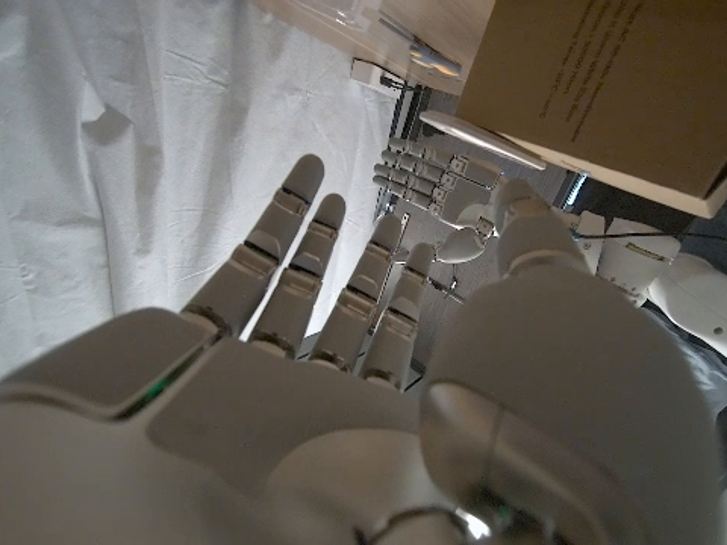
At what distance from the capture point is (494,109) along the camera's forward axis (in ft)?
0.711

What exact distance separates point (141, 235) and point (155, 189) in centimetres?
8.5

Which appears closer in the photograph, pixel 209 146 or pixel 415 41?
pixel 415 41

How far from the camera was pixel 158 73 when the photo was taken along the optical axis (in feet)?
1.988

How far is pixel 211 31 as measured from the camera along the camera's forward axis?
0.647m

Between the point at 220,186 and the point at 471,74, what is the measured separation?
66.2 cm

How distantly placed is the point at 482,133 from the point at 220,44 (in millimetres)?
656

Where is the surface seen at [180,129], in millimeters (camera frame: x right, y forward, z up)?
(-356, 674, 258)

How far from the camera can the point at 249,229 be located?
848 millimetres

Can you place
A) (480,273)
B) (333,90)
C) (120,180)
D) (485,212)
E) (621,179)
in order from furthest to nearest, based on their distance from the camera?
(480,273), (333,90), (120,180), (485,212), (621,179)

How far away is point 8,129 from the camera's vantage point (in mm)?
503

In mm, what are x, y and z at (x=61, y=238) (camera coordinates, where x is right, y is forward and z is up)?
(-524, 599, 54)

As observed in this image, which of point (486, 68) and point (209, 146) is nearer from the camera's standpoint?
point (486, 68)

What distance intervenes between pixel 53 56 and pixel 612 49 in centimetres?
68.3

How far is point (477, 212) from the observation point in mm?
450

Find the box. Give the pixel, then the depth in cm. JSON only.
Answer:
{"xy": [653, 84], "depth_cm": 16.0}

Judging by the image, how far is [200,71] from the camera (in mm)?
662

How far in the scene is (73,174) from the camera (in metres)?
0.567
